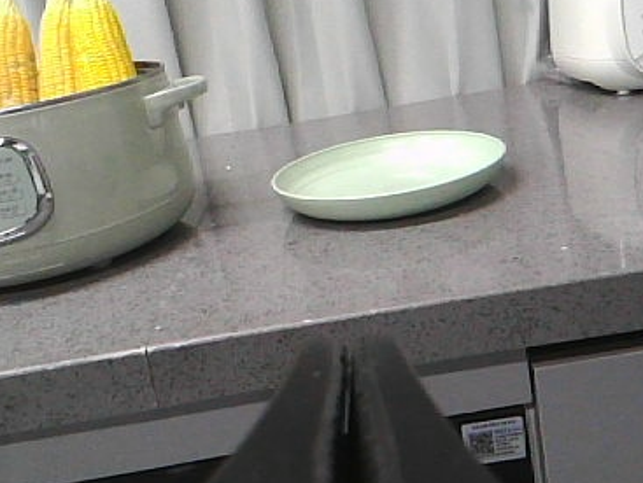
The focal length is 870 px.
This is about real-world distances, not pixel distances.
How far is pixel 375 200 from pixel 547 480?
22.5 cm

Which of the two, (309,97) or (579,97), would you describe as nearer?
(579,97)

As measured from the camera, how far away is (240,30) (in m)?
1.099

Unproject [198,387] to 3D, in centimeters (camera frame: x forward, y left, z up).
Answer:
(53.1, 7.3, -8.8)

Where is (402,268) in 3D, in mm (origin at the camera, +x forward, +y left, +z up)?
(575, -54, -18)

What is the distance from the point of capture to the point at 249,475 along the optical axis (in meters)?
0.083

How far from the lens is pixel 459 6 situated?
3.549 feet

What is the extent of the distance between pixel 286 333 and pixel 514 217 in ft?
0.680

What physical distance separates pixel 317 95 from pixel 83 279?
0.547 m

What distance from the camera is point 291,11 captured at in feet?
3.632

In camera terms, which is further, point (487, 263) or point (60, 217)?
point (60, 217)

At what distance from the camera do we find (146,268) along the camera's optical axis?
2.180 ft

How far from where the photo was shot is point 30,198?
61.1 centimetres

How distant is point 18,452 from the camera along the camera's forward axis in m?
0.557

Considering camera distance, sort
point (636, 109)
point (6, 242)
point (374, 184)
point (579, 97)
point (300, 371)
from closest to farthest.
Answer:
point (300, 371)
point (6, 242)
point (374, 184)
point (636, 109)
point (579, 97)

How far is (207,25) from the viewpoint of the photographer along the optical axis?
1111mm

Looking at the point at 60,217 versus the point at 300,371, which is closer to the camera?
the point at 300,371

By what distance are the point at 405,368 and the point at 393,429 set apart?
0.047 feet

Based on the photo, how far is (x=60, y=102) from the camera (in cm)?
61.7

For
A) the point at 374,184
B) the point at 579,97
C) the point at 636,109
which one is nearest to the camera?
the point at 374,184

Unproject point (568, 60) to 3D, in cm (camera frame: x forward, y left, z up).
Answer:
(99.9, -29.0, 21.3)

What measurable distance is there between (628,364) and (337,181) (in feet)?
1.041

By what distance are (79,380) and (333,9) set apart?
0.695 meters
